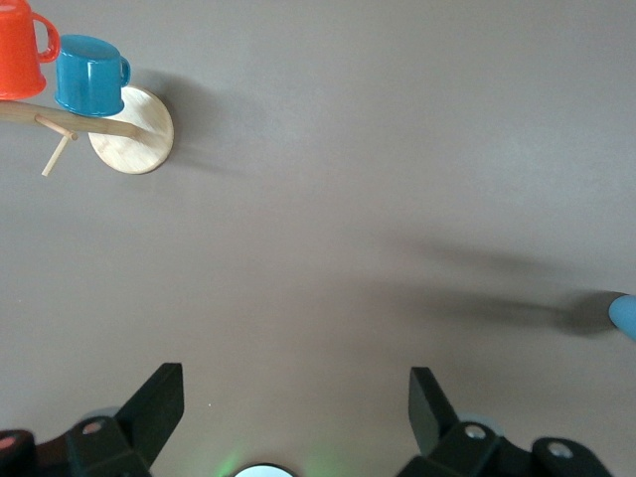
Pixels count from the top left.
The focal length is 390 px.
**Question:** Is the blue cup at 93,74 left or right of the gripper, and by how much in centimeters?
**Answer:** 24.9 to the left

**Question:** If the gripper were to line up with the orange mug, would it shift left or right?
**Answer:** left

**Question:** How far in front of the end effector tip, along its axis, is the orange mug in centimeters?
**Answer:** 18.7

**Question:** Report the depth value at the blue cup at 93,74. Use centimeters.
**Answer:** 43.4

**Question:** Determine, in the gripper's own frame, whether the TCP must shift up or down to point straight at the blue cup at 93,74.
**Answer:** up

